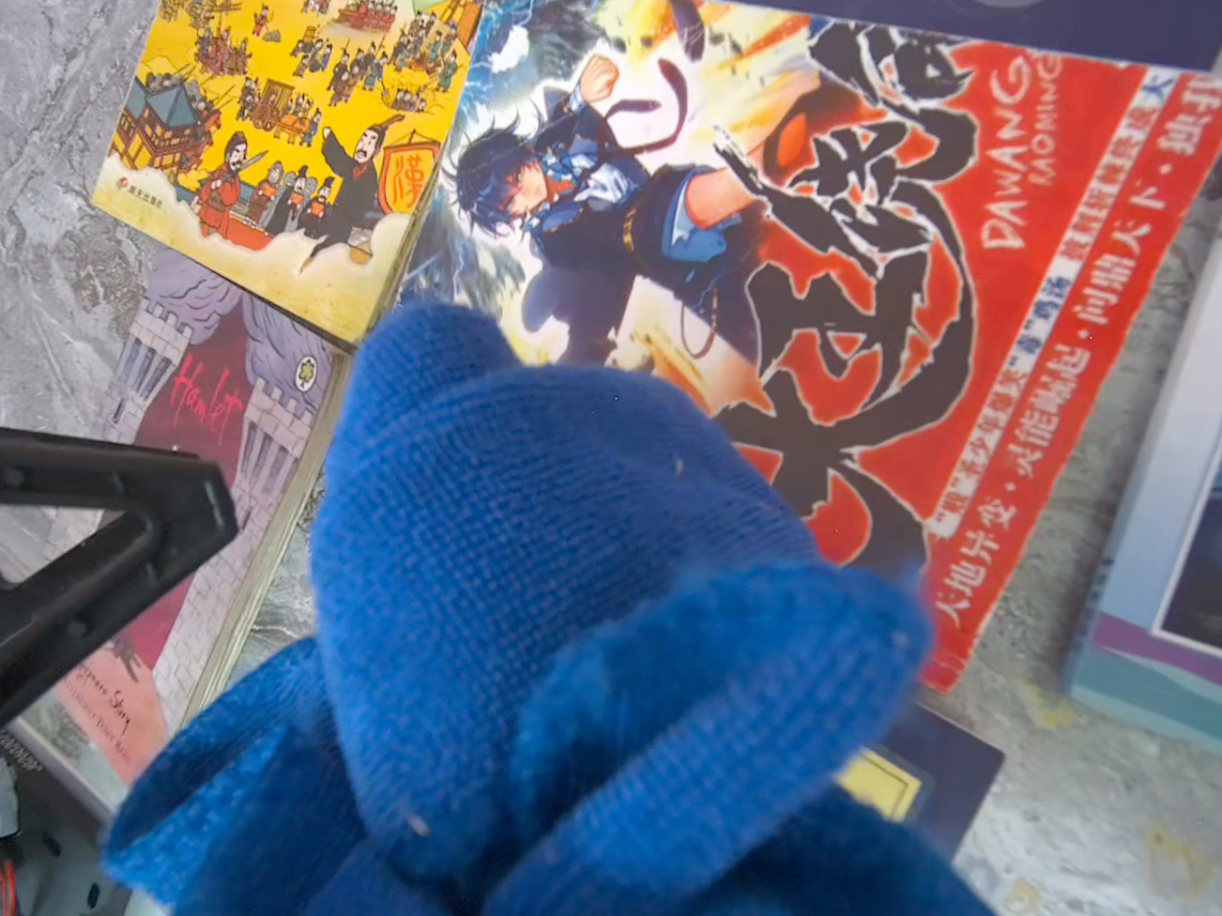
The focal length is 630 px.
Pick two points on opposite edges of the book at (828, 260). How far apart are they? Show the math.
True size ~ 21.8 cm
Edges: (468, 81), (1096, 393)
Apparent size = sqrt((1096 - 468)**2 + (393 - 81)**2) = 701 px
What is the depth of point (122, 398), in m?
0.30
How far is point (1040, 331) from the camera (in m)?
0.16
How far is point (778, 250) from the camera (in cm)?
18.2
